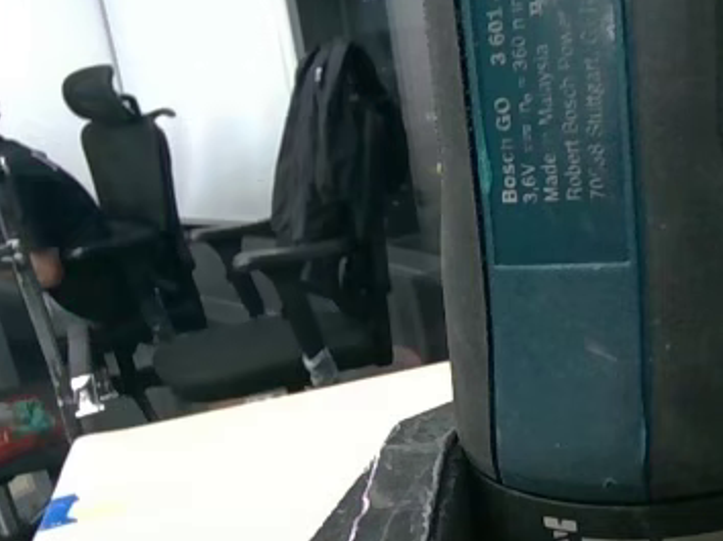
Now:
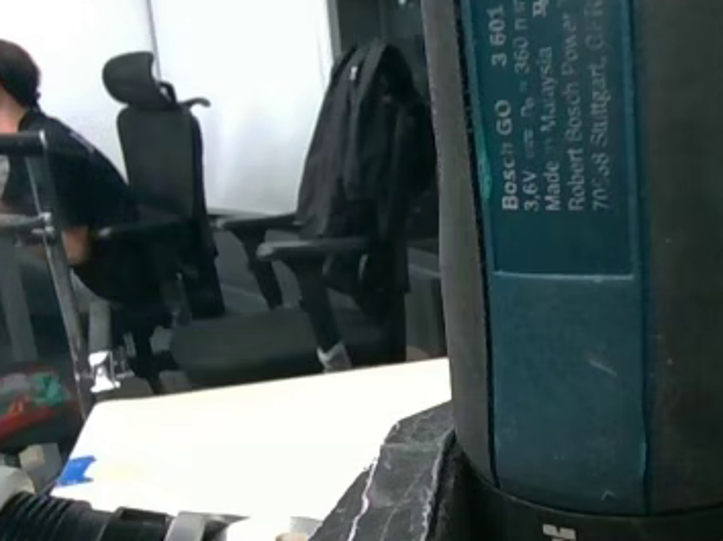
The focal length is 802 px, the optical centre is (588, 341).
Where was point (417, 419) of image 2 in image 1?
on the gripper
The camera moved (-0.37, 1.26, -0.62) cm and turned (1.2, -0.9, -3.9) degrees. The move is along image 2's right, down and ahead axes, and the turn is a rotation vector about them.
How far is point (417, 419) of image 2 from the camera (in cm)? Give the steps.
Same point in image 1: it moves with the camera, so can't triangulate
Estimated depth ~ 8.6 cm
